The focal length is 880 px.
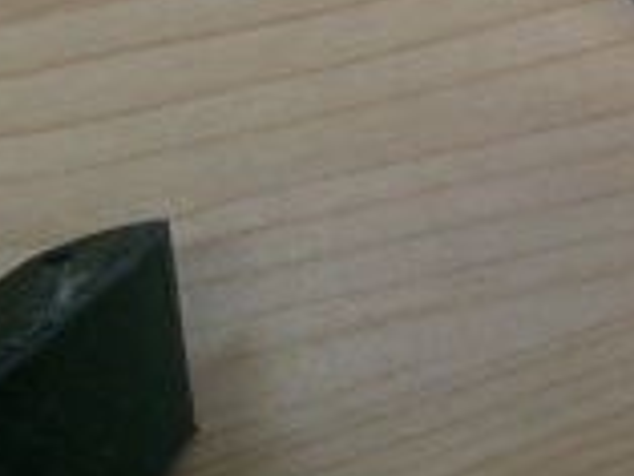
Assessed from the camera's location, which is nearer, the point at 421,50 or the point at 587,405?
the point at 587,405

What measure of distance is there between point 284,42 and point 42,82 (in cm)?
3.2

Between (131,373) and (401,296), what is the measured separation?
3.3 cm

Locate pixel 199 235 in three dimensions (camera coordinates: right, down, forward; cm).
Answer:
(-1.3, 0.0, 11.2)

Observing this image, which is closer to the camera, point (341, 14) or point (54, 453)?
point (54, 453)

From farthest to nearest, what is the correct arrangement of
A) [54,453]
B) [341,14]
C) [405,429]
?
1. [341,14]
2. [405,429]
3. [54,453]

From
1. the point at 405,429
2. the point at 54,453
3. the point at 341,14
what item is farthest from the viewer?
the point at 341,14

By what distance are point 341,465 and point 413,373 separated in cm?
1.3

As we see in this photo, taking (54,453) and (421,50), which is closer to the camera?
(54,453)

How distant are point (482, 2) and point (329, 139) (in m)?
0.029

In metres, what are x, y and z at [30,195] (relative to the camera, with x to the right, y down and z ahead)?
(-0.034, -0.005, 0.119)

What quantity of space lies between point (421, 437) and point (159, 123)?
5.4 cm

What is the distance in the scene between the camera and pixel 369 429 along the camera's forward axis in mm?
97

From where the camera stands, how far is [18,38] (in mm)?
130

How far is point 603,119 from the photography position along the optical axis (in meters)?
0.106

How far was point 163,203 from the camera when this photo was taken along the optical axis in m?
0.115

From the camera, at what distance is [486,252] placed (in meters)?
0.103

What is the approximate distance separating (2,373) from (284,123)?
0.056 meters

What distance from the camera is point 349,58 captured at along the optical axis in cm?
11.8

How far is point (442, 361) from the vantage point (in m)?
0.099

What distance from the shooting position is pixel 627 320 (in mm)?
95

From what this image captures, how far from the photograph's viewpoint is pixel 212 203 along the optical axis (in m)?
0.113

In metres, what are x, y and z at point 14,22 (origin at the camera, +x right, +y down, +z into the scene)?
(-0.040, -0.029, 0.132)
